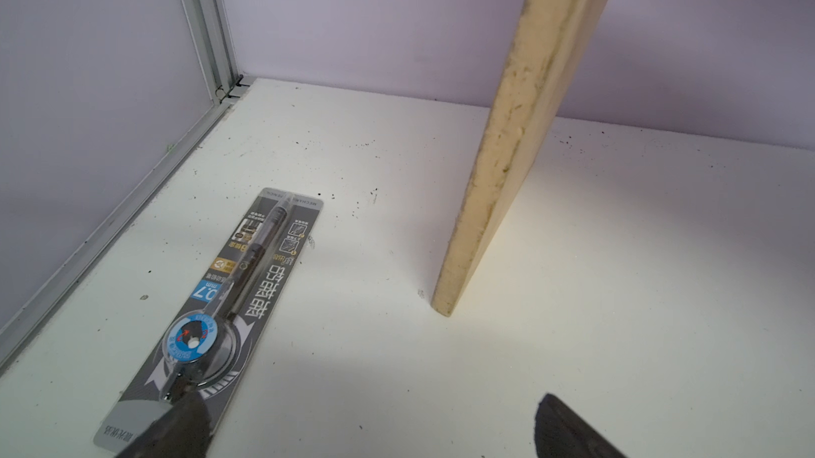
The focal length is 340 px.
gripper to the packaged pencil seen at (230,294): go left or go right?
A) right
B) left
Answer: B) left
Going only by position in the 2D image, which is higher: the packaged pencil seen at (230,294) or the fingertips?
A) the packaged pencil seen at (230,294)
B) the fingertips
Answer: A) the packaged pencil seen at (230,294)
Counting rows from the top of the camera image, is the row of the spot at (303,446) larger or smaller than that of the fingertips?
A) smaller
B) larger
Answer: B) larger
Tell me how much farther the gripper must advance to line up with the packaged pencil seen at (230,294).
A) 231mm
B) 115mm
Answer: B) 115mm
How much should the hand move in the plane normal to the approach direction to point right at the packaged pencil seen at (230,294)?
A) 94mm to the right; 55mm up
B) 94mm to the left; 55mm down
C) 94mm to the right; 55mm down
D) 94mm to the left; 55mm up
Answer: B) 94mm to the left; 55mm down
